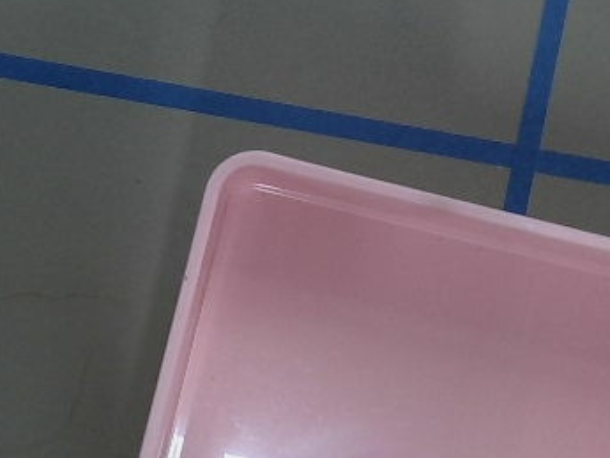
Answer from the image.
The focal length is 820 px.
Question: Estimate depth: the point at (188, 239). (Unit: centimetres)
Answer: 34.7

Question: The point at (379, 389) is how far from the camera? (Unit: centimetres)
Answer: 36.0

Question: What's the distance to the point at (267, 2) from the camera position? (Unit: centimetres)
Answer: 34.4

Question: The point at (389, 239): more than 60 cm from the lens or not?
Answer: no

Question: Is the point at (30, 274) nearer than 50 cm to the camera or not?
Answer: yes

